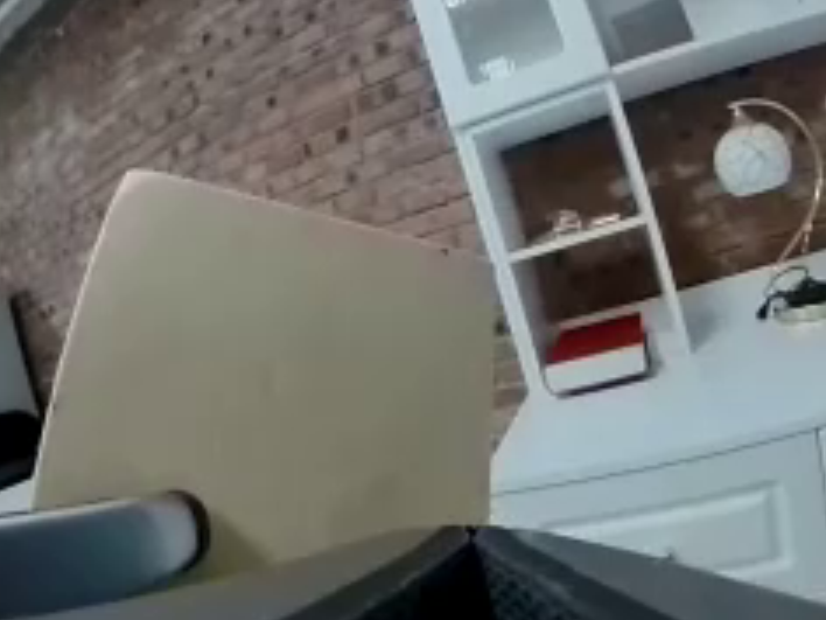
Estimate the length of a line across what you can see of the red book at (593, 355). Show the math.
Actual size ≈ 16.3 cm
Edges: (545, 367), (644, 343)
Apparent size = √((644 - 545)² + (367 - 343)²) = 102 px
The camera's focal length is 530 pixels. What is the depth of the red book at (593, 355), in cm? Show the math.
Depth = focal length · actual size / apparent size = 530 · 16.3 / 102 = 84.7 cm
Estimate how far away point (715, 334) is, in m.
0.921
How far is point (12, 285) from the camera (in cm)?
181.8
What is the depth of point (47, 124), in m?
1.686
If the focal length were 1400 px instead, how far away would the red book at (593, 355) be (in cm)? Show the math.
Depth = focal length · actual size / apparent size = 1400 · 16.3 / 102 = 223.7 cm
